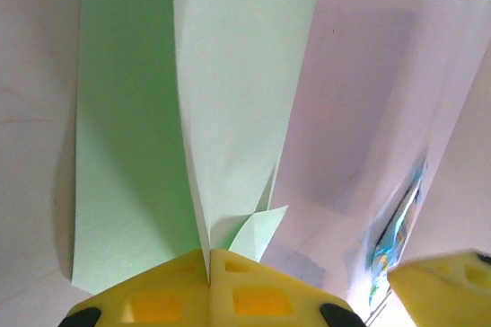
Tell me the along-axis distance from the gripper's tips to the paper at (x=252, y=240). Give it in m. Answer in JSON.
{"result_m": 0.058}
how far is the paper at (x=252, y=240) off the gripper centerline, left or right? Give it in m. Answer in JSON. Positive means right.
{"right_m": 0.021}
